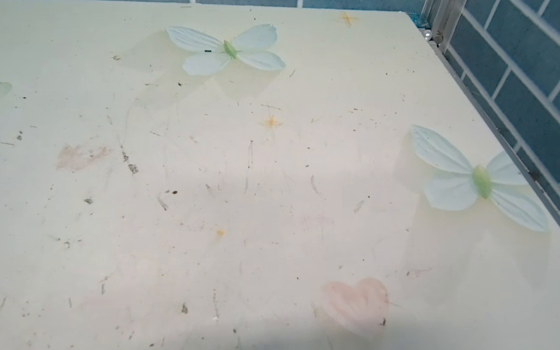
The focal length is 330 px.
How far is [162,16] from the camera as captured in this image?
368 millimetres

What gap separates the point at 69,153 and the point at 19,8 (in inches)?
8.23

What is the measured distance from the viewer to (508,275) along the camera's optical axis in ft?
0.611

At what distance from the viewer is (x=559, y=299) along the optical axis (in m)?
0.176

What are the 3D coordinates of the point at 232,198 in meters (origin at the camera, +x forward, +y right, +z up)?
(0.213, -0.029, -0.016)

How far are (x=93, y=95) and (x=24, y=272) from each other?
145 millimetres

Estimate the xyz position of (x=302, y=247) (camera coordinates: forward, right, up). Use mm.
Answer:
(191, 14, -41)

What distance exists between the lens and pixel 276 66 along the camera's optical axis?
325mm

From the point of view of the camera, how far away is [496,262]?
193mm

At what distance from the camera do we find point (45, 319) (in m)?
0.158

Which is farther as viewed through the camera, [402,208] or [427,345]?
[402,208]

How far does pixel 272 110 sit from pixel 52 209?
162 millimetres

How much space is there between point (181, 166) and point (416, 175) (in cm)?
16.5

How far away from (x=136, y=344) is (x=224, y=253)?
0.059 meters

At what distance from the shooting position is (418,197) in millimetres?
225

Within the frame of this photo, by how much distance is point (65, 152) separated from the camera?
233 mm

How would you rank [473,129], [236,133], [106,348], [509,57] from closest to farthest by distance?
[106,348], [236,133], [473,129], [509,57]

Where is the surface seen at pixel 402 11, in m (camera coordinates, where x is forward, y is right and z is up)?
(0.448, 0.159, 0.191)

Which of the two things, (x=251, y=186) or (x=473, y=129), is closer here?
(x=251, y=186)

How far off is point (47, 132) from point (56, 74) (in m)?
0.070

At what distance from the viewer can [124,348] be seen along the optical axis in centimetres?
14.9

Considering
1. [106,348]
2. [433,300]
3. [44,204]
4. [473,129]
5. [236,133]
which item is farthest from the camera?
[473,129]

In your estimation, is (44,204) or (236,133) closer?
(44,204)
